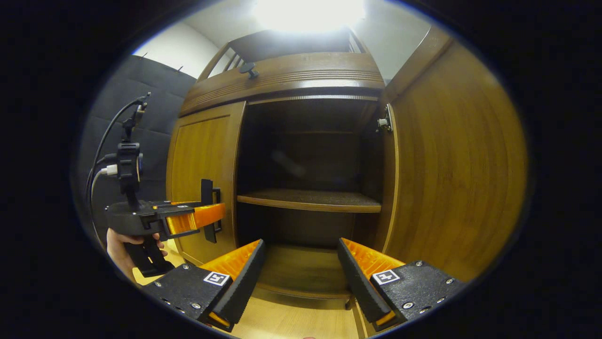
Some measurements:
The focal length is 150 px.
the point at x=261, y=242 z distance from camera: 5.6 inches.
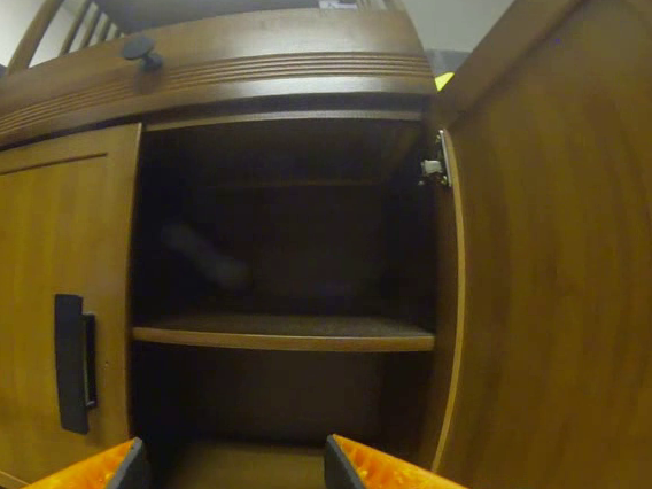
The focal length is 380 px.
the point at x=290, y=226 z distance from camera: 23.1 inches.
